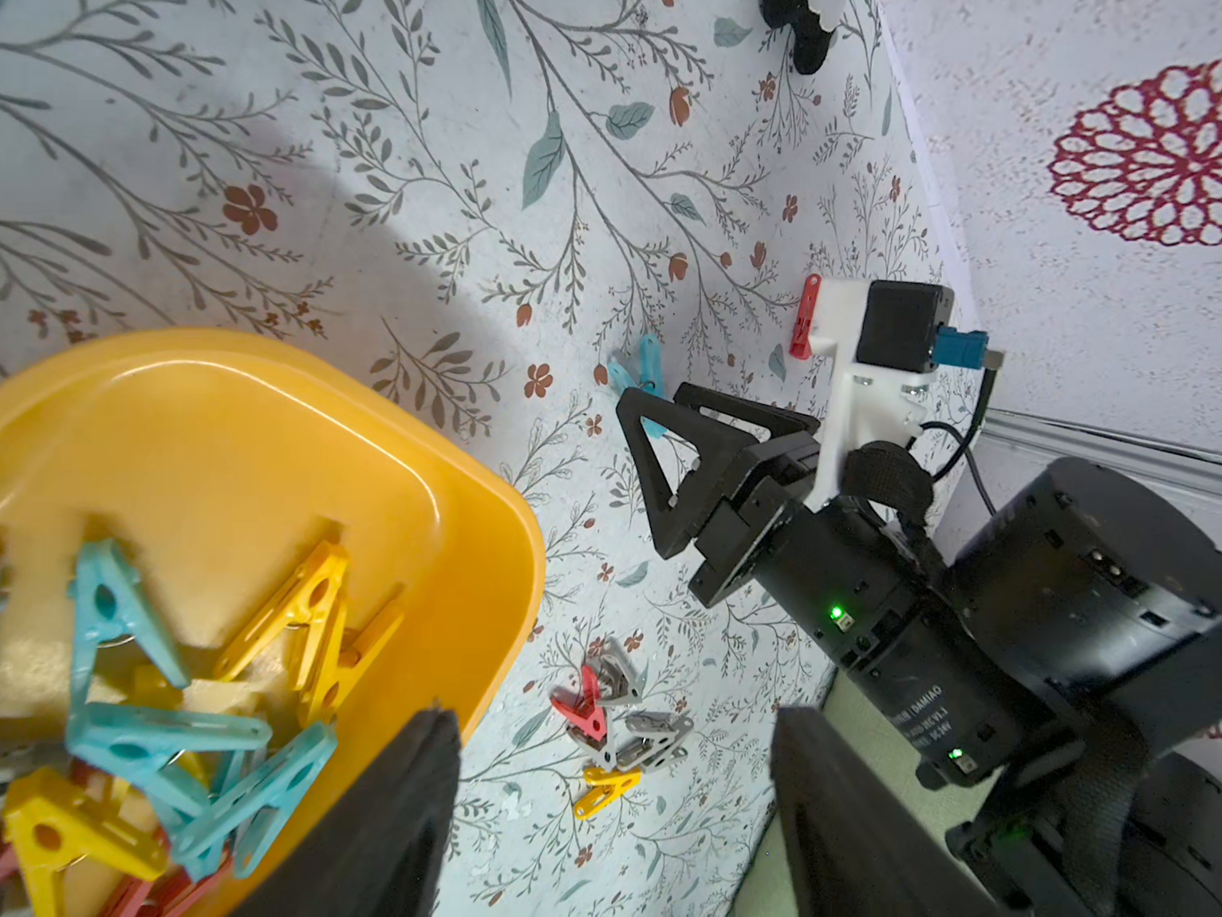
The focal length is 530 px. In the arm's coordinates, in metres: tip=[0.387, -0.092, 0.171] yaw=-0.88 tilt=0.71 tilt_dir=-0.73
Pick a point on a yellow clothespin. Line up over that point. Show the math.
Yellow clothespin: at (62, 828)
Where the gripper would land: (360, 450)
Offset right in the image ≈ -0.107 m
Offset up in the image ≈ -0.082 m
Image right, in the arm's axes = (cos(yaw), sin(yaw)) = (cos(-0.88), sin(-0.88)) = (0.637, -0.771)
Image up, in the arm's axes = (-sin(yaw), cos(yaw)) = (0.771, 0.637)
Move = offset right × image right + offset up × image up = -0.107 × (0.637, -0.771) + (-0.082) × (0.771, 0.637) = (-0.131, 0.030) m
New position = tip + move = (0.387, -0.092) + (-0.131, 0.030) = (0.256, -0.062) m
Distance to move = √((-0.131)² + 0.030²) = 0.134 m
Lined up before the move (within 0.02 m)? 0.134 ≥ 0.02, so no
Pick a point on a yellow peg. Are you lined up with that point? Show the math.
Yellow peg: at (610, 782)
Where the gripper would land: (360, 450)
Offset right in the image ≈ 0.117 m
Offset up in the image ≈ -0.269 m
Image right, in the arm's axes = (cos(yaw), sin(yaw)) = (cos(-0.88), sin(-0.88)) = (0.637, -0.771)
Image up, in the arm's axes = (-sin(yaw), cos(yaw)) = (0.771, 0.637)
Move = offset right × image right + offset up × image up = 0.117 × (0.637, -0.771) + (-0.269) × (0.771, 0.637) = (-0.133, -0.262) m
New position = tip + move = (0.387, -0.092) + (-0.133, -0.262) = (0.254, -0.354) m
Distance to move = √((-0.133)² + (-0.262)²) = 0.294 m
Lined up (within 0.02 m)? 0.294 ≥ 0.02, so no
